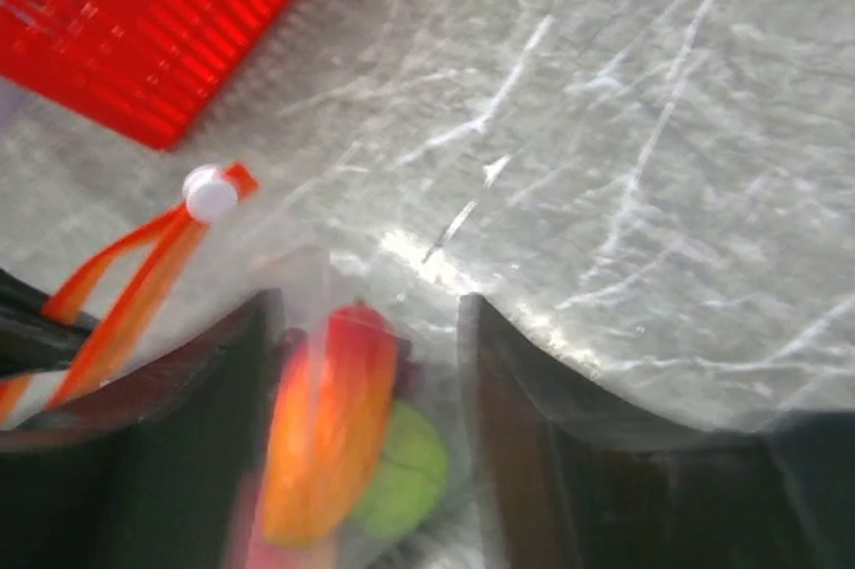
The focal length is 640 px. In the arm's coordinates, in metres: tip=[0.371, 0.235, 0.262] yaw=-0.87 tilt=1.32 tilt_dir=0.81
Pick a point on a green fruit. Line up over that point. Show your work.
Green fruit: at (407, 484)
Where the gripper would land: (555, 425)
Error right in the picture ~ -0.068 m
Error up in the picture ~ -0.032 m
Picture right, in the arm's axes = (cos(yaw), sin(yaw)) = (cos(-0.87), sin(-0.87)) = (0.645, -0.764)
Picture up, in the arm's axes = (-sin(yaw), cos(yaw)) = (0.764, 0.645)
Move = error right * picture right + error up * picture up = -0.068 * (0.645, -0.764) + (-0.032) * (0.764, 0.645) = (-0.068, 0.031) m
New position = tip + move = (0.371, 0.235) + (-0.068, 0.031) = (0.303, 0.266) m
Distance to move = sqrt((-0.068)**2 + 0.031**2) = 0.075 m
Already lined up (within 0.02 m)? 0.075 >= 0.02, so no
